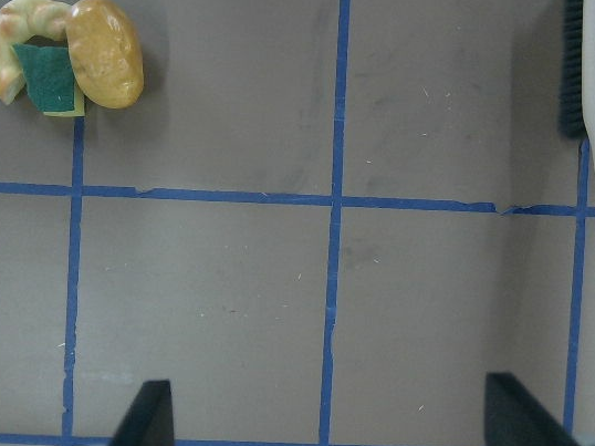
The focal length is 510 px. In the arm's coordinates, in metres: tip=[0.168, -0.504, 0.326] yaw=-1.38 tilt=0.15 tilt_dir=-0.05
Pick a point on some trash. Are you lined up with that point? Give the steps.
Trash: at (62, 59)
Going straight down, the gripper lands at: (290, 279)
Error right in the image ≈ -0.199 m
Error up in the image ≈ 0.200 m
Image right, in the arm's axes = (cos(yaw), sin(yaw)) = (cos(-1.38), sin(-1.38)) = (0.190, -0.982)
Image up, in the arm's axes = (-sin(yaw), cos(yaw)) = (0.982, 0.190)
Move = error right × image right + error up × image up = -0.199 × (0.190, -0.982) + 0.200 × (0.982, 0.190) = (0.159, 0.233) m
Target = tip + move = (0.168, -0.504) + (0.159, 0.233) = (0.327, -0.271) m
Distance to move = √(0.159² + 0.233²) = 0.282 m
Lined up (within 0.02 m)? 0.282 ≥ 0.02, so no
